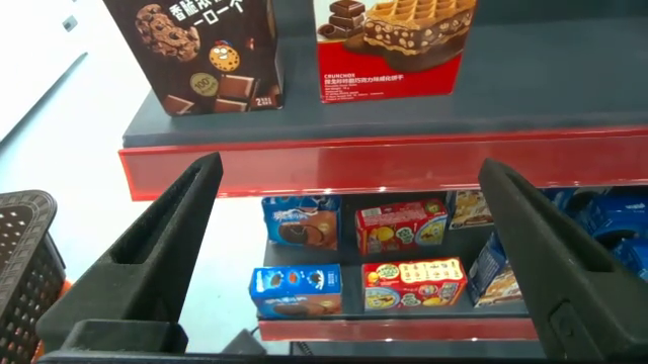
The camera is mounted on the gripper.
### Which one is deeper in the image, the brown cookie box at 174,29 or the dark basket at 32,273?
The dark basket, it's more distant.

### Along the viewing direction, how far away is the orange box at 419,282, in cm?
About 46.4cm.

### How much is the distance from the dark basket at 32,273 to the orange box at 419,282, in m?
Roughly 0.423m.

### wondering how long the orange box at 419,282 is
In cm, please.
14.4cm or so.

